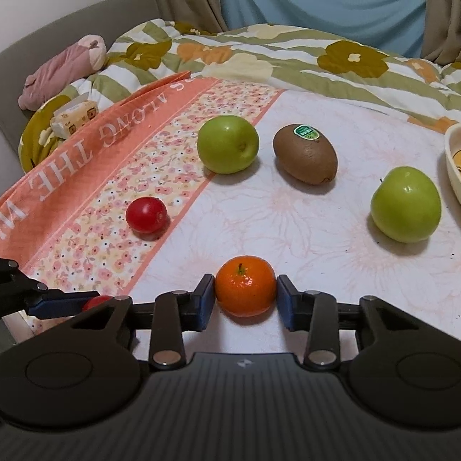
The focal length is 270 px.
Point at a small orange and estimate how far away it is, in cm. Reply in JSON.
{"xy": [245, 290], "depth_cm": 12.8}
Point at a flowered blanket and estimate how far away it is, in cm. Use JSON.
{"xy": [275, 53], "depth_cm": 85.6}
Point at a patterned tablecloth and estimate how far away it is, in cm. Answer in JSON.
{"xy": [310, 220], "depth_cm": 20.1}
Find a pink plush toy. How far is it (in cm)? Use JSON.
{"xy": [62, 71], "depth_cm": 70.4}
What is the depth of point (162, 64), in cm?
86.6
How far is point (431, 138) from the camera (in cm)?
25.4
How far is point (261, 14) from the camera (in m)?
1.200
